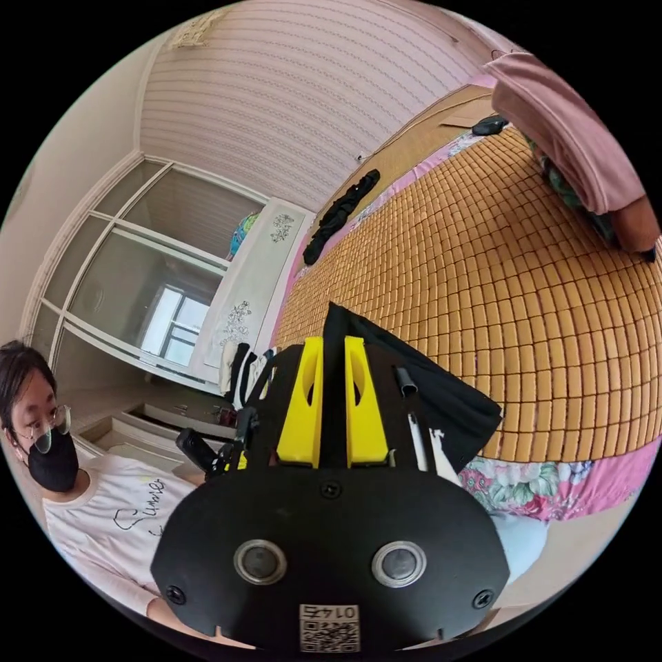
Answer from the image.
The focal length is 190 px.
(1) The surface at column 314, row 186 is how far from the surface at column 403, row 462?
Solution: 201.1 centimetres
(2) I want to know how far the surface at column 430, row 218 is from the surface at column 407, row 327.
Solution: 30.0 centimetres
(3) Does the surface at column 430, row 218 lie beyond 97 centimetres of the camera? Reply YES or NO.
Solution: NO
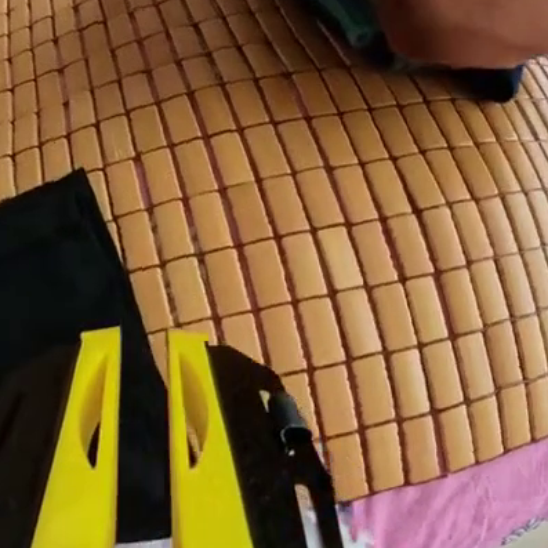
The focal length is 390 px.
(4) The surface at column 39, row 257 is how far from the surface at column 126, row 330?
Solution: 7.6 centimetres
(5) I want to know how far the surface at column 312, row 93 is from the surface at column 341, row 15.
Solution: 6.4 centimetres
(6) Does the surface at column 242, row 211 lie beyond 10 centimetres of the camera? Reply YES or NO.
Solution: YES
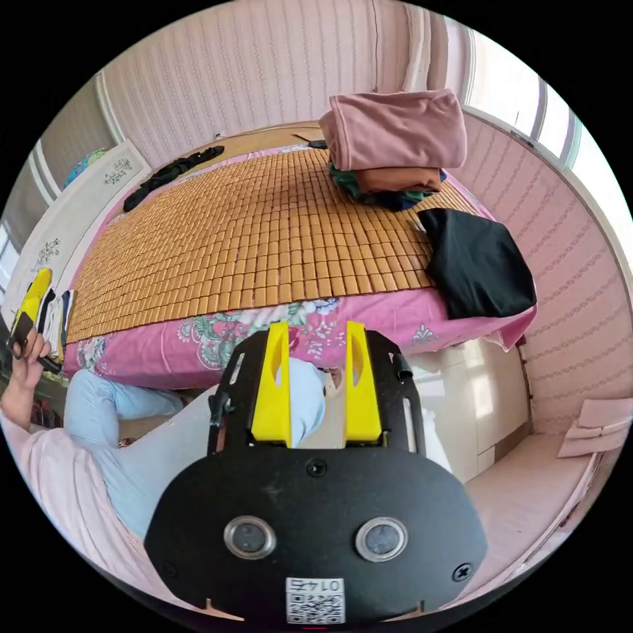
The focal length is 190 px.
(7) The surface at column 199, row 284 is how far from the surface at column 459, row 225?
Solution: 57.1 centimetres
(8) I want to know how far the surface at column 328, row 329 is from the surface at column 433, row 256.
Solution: 24.2 centimetres
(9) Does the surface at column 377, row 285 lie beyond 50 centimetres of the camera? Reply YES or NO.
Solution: NO
